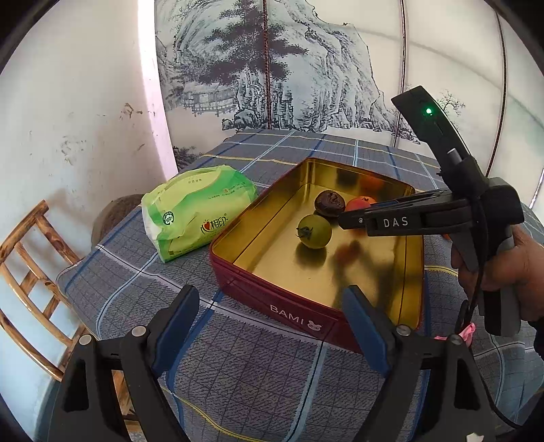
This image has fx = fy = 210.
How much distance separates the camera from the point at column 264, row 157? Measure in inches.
About 17.5 inches.

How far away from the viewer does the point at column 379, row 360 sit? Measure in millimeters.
About 60 millimeters.

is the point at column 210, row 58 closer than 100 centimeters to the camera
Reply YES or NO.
YES

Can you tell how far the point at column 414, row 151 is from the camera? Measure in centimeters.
About 63.7 centimeters.

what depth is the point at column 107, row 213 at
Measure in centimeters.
63.6 centimeters from the camera.

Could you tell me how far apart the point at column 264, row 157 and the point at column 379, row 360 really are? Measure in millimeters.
Around 444 millimeters.

